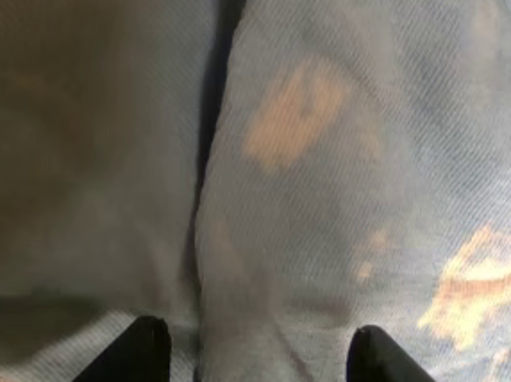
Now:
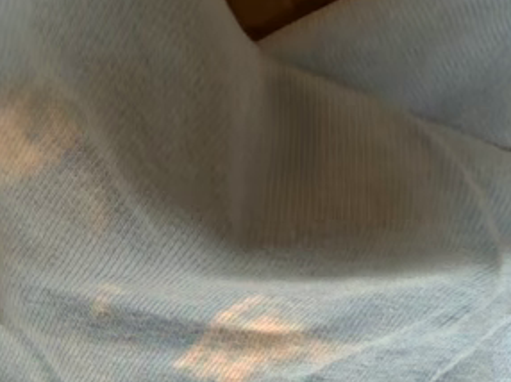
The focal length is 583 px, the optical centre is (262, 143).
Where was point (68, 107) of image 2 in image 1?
moved
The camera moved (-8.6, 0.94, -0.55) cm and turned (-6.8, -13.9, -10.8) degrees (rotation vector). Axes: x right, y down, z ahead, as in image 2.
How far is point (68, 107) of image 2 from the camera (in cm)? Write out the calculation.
Same point in image 1: it moved, so can't triangulate
Depth ≈ 8.0 cm
